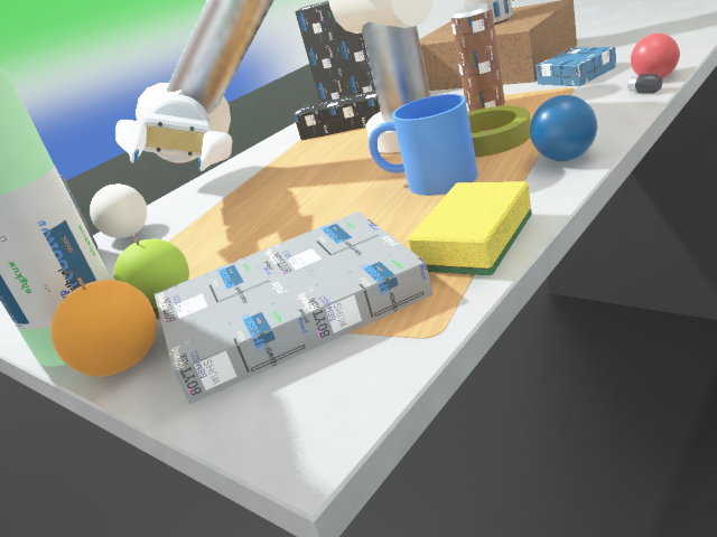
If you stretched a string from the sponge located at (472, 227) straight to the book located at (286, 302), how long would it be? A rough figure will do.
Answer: 0.16 m
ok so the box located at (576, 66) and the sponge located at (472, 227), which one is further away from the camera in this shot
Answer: The box, I'd say.
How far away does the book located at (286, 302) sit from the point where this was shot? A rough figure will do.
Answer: 0.49 m.
